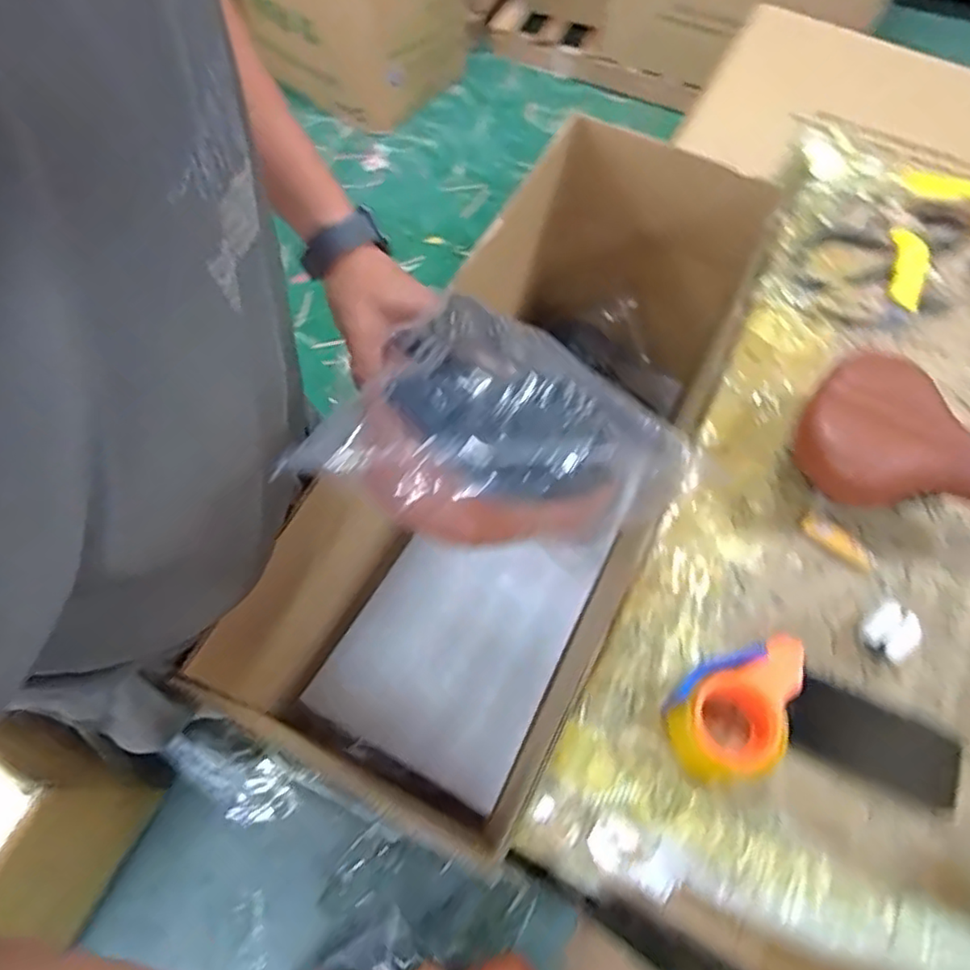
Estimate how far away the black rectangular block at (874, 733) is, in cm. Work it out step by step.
Edge pixels: (788, 706), (959, 782)
Real size ≈ 18.3 cm
Size in the image = √((959 - 788)² + (782 - 706)²) = 187 px
Focal length ≈ 650 px
Depth = focal length · real size / size in the image = 650 · 18.3 / 187 = 63.6 cm
